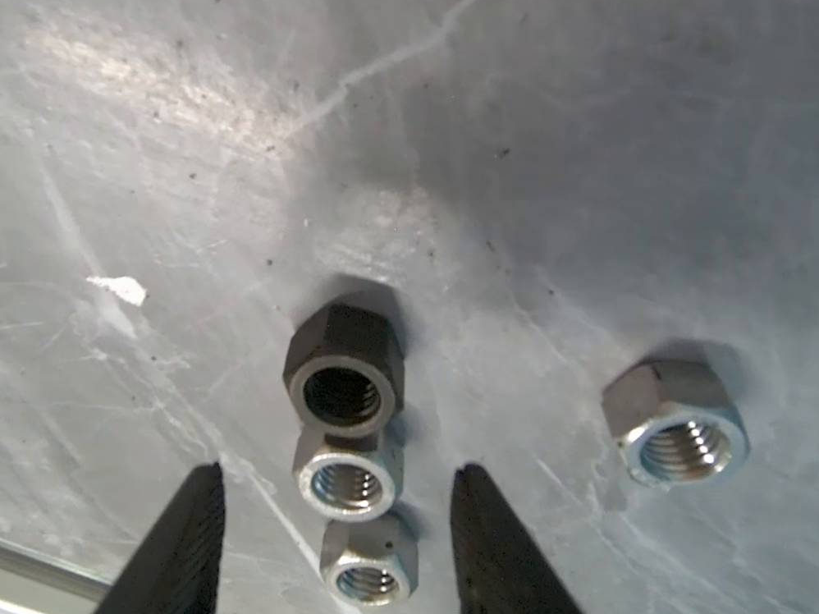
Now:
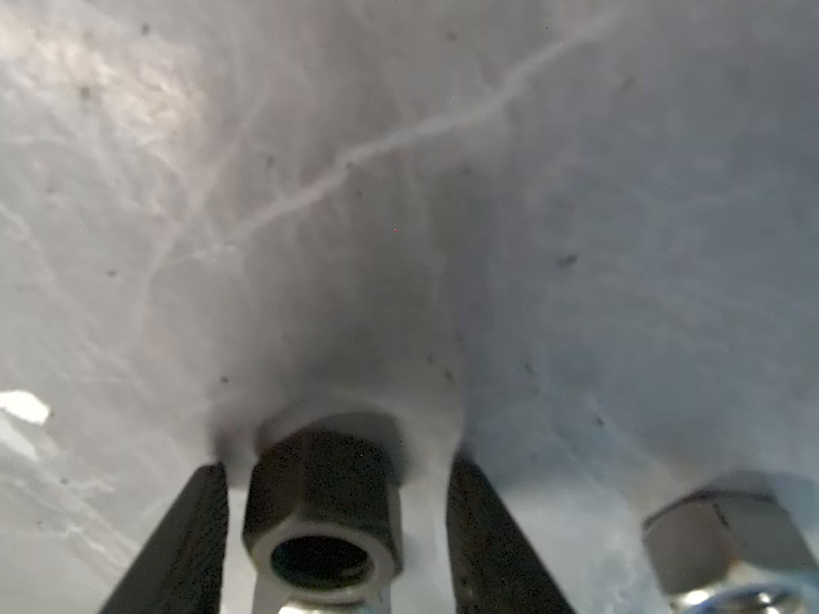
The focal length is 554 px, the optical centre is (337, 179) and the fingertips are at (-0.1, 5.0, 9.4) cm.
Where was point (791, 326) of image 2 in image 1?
[680, 201]
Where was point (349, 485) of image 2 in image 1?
[360, 335]
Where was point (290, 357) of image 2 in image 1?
[316, 241]
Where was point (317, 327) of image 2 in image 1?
[333, 215]
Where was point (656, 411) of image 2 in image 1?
[594, 281]
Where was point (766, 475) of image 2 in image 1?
[696, 343]
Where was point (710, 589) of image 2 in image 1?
[645, 424]
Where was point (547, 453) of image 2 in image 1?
[515, 324]
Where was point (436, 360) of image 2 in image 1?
[421, 240]
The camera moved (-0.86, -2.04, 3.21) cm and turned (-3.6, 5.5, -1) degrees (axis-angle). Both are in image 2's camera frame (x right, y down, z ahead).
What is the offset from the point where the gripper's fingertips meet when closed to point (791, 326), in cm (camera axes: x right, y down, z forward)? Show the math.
Same point in image 1: (680, 201)
Lens distortion: small
Corrected for the turn = (680, 201) rotated by (3.6, -5.5, 1) degrees = (610, 171)
Disparity in x = 610 - 791 = -181 px
Pixels from centre = 610 - 337 = 273 px
Depth = (focal length * move right - pixels from centre * move ahead) / disparity = (554 * (-0.86) - 273 * 3.21) / (-181) = (-476.44 - 876.33) / (-181) = -1352.77 / (-181) = 7.5 cm
Right of the camera = (x - centre x) * depth / focal length = (791 - 337) * 7.5 / 554 = 6.1 cm
Down from the camera = (y - centre y) * depth / focal length = (326 - 179) * 7.5 / 554 = 2.0 cm
From the fingertips = (right, down, depth) - fingertips = (6.1, 2.0, 7.5) - (-0.1, 5.0, 9.4) = (6.2, -3.0, -1.9) cm
Between the fingers? no
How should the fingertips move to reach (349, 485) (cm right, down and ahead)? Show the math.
Same point in image 1: (360, 335)
Lens distortion: small
Corrected for the turn = (360, 335) rotated by (3.6, -5.5, 1) degrees = (304, 298)
Disparity in y = 298 - 485 = -187 px
Pixels from centre = 298 - 179 = 119 px
Depth = (focal length * move down - pixels from centre * move ahead) / disparity = (554 * (-2.04) - 119 * 3.21) / (-187) = (-1130.16 - 381.99) / (-187) = -1512.15 / (-187) = 8.1 cm
Right of the camera: about 0.2 cm
Down from the camera: about 4.2 cm
From the fingertips = (right, down, depth) - fingertips = (0.2, 4.2, 8.1) - (-0.1, 5.0, 9.4) = (0.3, -0.8, -1.3) cm
Between the fingers? maybe
